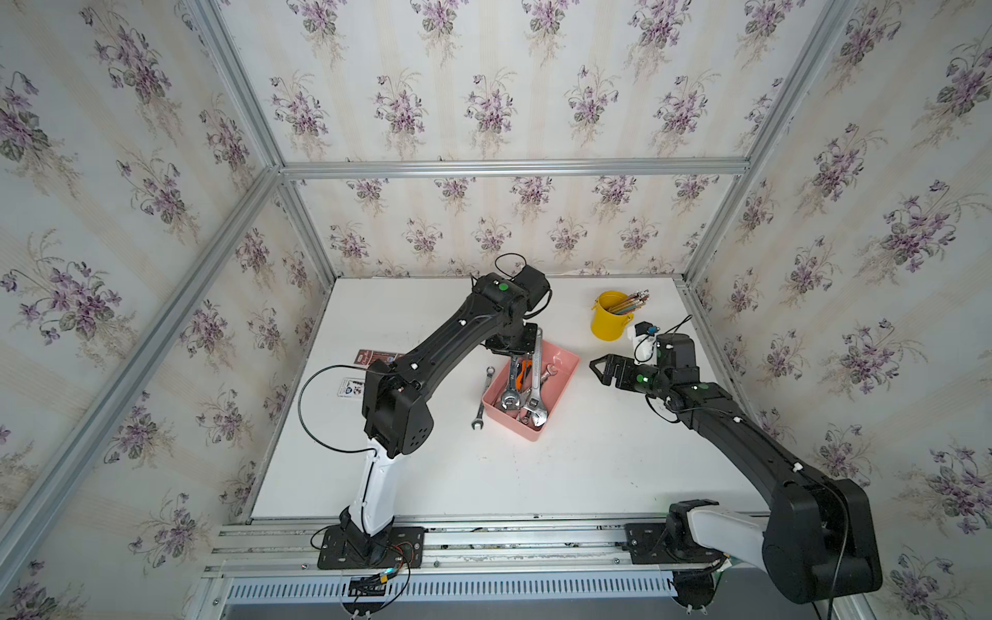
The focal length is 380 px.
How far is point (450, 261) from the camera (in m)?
1.221
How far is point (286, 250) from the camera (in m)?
1.030
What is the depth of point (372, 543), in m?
0.638
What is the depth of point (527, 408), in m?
0.918
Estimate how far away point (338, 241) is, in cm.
114.9
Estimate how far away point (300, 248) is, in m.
1.108
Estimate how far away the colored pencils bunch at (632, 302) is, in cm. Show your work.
Edges: (615, 313), (649, 292)
Physical size ≈ 9.9 cm
Size in pixels = √((649 − 615)² + (313 − 292)²) = 40 px
Distance = focal length × physical size / size in pixels = 380 × 9.9 / 40 = 94.0 cm
